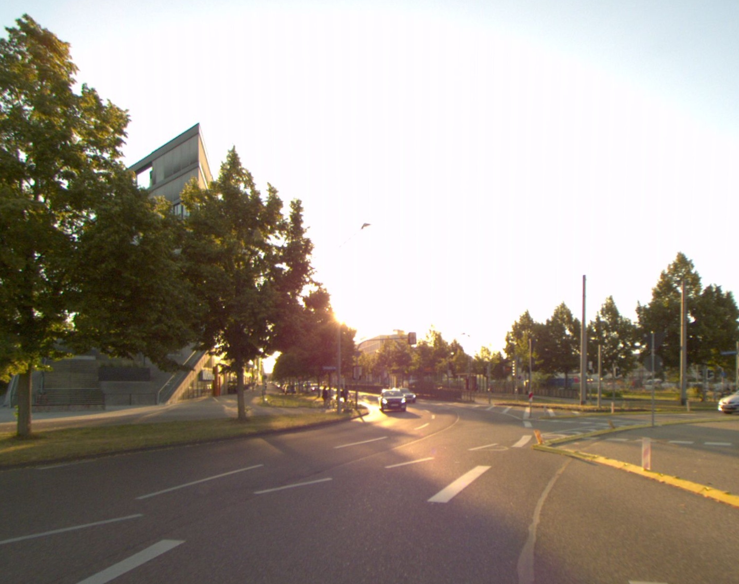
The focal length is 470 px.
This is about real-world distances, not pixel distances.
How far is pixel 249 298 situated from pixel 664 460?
14999 millimetres

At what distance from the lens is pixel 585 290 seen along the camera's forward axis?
100 ft

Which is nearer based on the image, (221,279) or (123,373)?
(221,279)

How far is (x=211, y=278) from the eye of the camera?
19.4 meters

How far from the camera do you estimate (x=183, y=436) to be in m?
16.6

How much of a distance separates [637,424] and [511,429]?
16.6 ft

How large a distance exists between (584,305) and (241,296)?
851 inches

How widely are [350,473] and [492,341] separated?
58532mm

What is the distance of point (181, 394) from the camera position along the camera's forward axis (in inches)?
1672

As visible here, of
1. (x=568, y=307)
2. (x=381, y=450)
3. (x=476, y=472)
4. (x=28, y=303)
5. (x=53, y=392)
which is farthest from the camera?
(x=568, y=307)

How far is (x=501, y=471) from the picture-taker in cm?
813

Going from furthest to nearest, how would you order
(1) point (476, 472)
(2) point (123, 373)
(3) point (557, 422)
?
(2) point (123, 373), (3) point (557, 422), (1) point (476, 472)

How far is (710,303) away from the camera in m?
44.7

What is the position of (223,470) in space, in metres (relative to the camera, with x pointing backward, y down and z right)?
(-9.23, 3.62, -2.96)

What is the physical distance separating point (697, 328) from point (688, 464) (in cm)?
4438

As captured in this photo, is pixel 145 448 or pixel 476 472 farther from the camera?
pixel 145 448

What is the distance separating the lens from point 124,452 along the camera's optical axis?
11.6m

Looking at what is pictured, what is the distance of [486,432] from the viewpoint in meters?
15.5

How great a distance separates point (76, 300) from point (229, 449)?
6.30m

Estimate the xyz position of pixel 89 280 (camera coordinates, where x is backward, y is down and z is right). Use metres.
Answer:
(-15.09, -0.24, -8.43)

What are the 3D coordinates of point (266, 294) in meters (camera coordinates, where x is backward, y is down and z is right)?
(-19.83, 0.22, -4.16)

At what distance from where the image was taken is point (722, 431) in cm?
1379

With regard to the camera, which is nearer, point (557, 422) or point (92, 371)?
point (557, 422)
